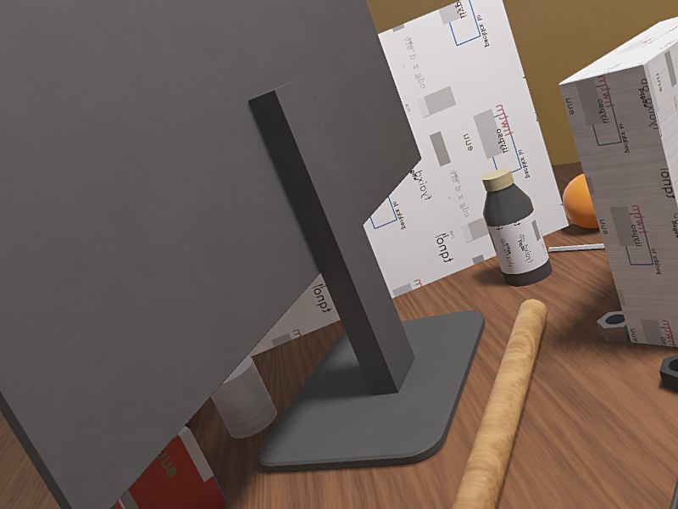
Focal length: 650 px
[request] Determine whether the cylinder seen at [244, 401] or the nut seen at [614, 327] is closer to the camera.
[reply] The nut.
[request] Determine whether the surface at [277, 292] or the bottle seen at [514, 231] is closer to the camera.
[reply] The surface at [277, 292].
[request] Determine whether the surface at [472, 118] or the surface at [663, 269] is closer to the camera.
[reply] The surface at [663, 269].
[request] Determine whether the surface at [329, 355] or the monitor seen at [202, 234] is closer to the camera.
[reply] The monitor seen at [202, 234].
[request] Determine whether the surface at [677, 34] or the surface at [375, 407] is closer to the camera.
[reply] The surface at [677, 34].
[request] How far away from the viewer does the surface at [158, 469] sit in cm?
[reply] 48.4 cm.
